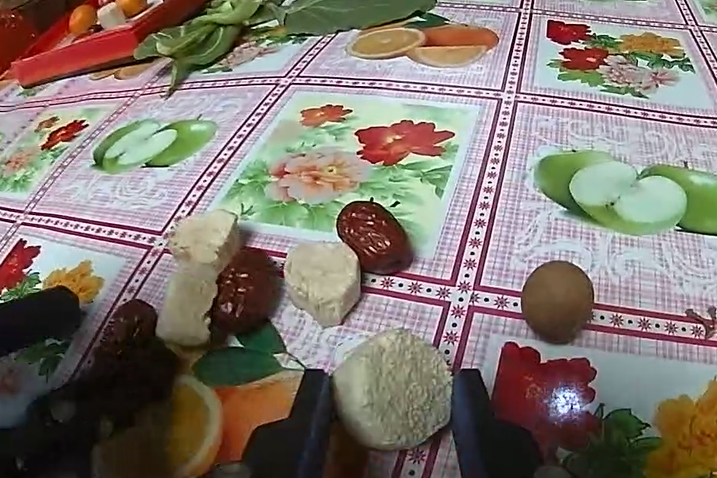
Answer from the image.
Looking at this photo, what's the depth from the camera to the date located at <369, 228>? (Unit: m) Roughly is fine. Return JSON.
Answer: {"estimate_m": 0.13}
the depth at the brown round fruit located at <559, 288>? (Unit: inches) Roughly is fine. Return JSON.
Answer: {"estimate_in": 4}
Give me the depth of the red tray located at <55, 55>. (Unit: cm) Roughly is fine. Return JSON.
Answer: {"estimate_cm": 29}
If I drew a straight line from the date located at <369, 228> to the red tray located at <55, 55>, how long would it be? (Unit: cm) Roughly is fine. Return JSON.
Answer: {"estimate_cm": 33}
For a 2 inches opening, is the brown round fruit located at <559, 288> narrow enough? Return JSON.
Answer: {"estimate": true}
